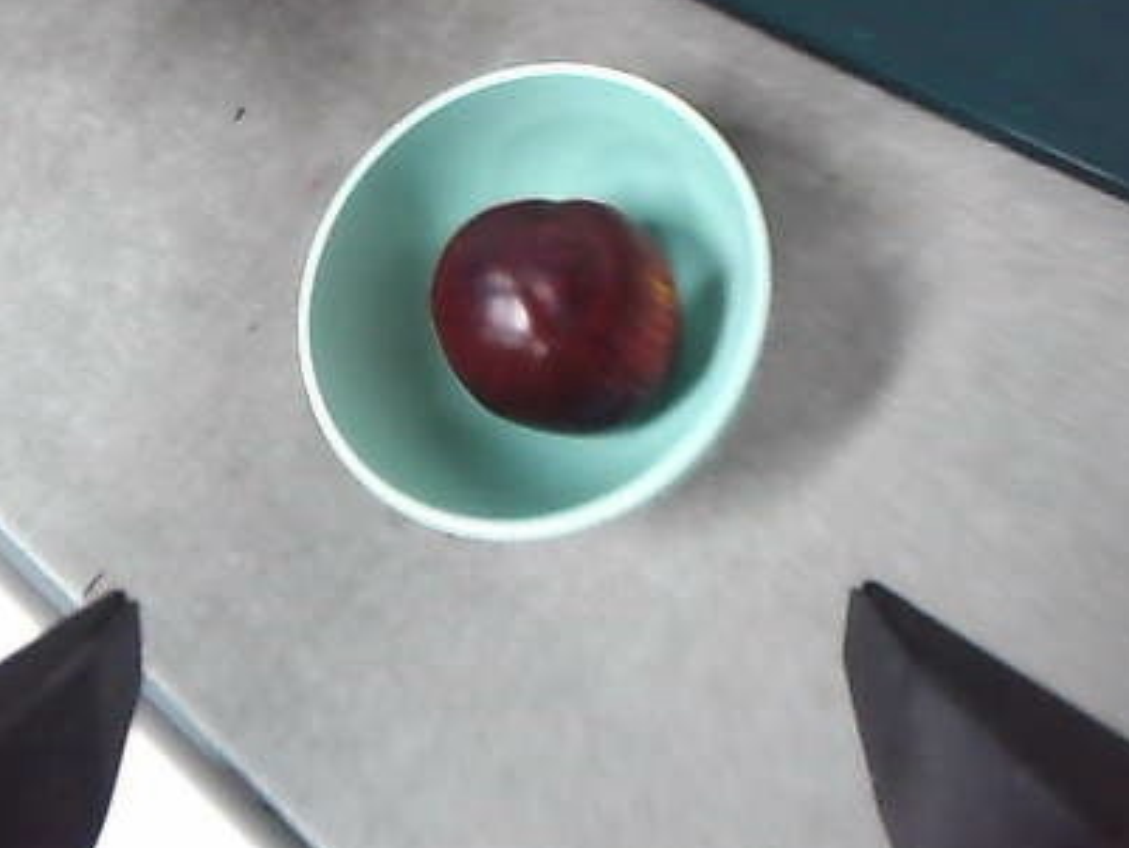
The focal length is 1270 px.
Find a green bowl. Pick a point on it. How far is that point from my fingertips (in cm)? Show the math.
Where the fingertips would meet: pixel (502, 627), depth: about 12.3 cm
Green bowl: pixel (556, 131), depth: about 33.5 cm
Forward = object depth - fingertip depth = 33.5 - 12.3 = 21.2 cm
Right of the fingertips: about 1.6 cm
Down from the fingertips: about -8.0 cm
Straight-line distance = sqrt(forward^2 + right^2 + down^2) = sqrt(21.2^2 + 1.6^2 + (-8.0)^2) = 22.7 cm
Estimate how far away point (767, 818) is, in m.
0.301
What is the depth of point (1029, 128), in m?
0.323
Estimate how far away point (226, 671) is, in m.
0.362
